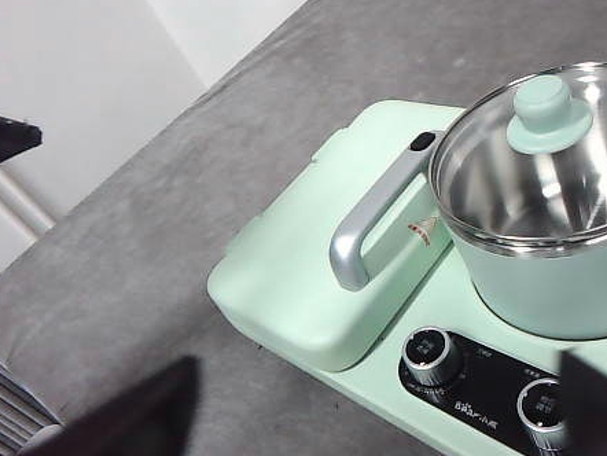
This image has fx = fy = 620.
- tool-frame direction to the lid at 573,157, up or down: down
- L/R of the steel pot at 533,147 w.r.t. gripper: right
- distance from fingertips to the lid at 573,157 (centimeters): 27.2
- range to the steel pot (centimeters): 36.5
